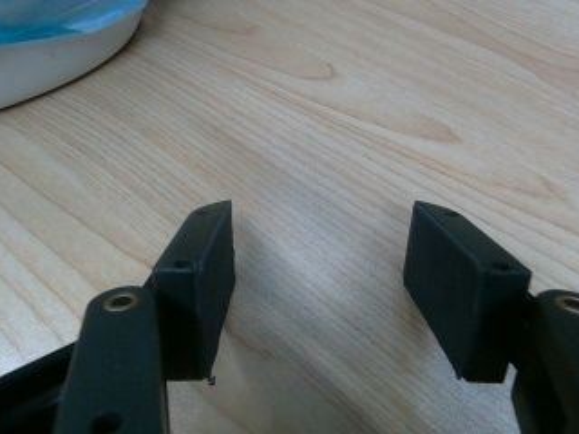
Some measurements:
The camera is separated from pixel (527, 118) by 0.145 m.
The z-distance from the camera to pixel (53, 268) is 0.115 m.
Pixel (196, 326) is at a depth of 0.071 m.
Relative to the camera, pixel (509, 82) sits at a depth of 0.155 m.
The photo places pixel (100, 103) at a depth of 0.149 m.
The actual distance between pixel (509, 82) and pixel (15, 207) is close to 0.185 m.
